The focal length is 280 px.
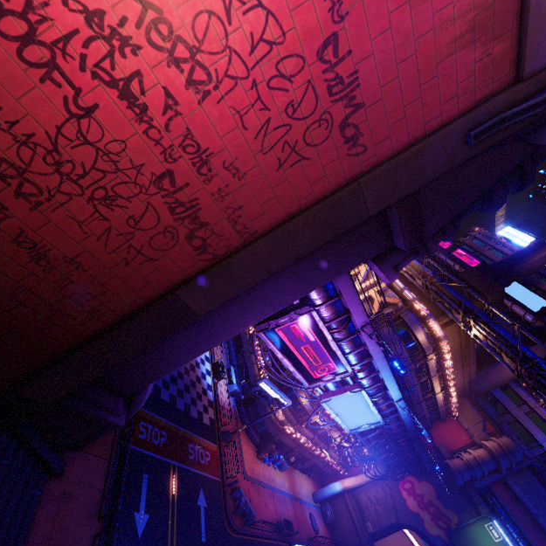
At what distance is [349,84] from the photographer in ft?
21.8

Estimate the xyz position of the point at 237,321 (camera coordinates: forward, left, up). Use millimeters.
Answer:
(11299, 1447, -1981)

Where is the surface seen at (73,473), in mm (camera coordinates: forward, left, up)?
(13107, 9340, -9427)

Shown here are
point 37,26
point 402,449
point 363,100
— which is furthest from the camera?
point 402,449

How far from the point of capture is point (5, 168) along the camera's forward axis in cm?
590

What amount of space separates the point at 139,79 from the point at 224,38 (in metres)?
1.92

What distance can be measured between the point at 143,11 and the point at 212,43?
4.19ft

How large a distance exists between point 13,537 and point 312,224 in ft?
49.1

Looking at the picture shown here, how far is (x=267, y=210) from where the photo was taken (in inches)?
313

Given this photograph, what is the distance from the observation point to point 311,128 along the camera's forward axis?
700cm

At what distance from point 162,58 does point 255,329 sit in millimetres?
10658

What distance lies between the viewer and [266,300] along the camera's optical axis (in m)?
11.1

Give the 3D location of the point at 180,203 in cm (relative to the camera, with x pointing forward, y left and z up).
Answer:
(722, 240, 181)

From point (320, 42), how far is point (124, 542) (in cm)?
2144

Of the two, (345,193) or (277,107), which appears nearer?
(277,107)

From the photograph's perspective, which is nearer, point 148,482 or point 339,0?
point 339,0

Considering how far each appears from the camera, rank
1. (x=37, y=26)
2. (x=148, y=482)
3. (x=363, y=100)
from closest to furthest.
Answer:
(x=37, y=26) < (x=363, y=100) < (x=148, y=482)

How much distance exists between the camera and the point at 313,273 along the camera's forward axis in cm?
1087

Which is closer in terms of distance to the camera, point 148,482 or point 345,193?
point 345,193

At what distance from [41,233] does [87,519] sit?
13.7m

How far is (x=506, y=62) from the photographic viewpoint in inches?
287

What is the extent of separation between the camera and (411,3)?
607 centimetres

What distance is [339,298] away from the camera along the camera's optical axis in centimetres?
1380
